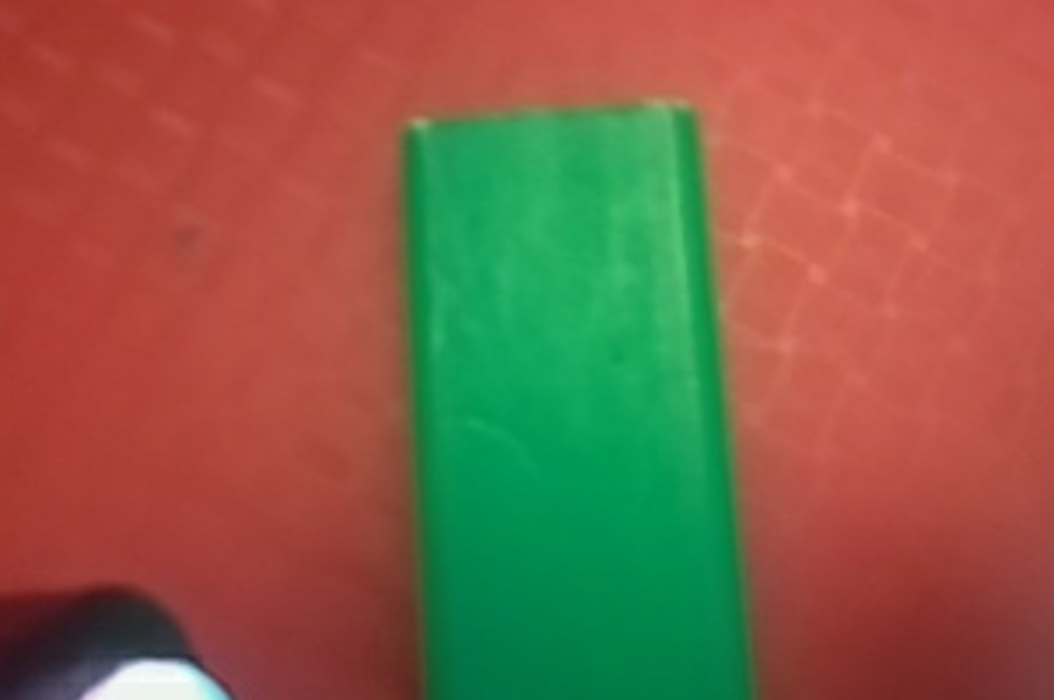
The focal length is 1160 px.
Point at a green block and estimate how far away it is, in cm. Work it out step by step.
Pixel: (576, 491)
Endpoints: (417, 460), (727, 434)
Apparent size = sqrt((727 - 417)**2 + (460 - 434)**2) = 311 px
Physical size ~ 3.1 cm
Depth = focal length * physical size / apparent size = 1160 * 3.1 / 311 = 11.6 cm
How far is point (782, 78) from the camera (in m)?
0.138
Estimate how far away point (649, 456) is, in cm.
11.7
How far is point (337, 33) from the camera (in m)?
0.136
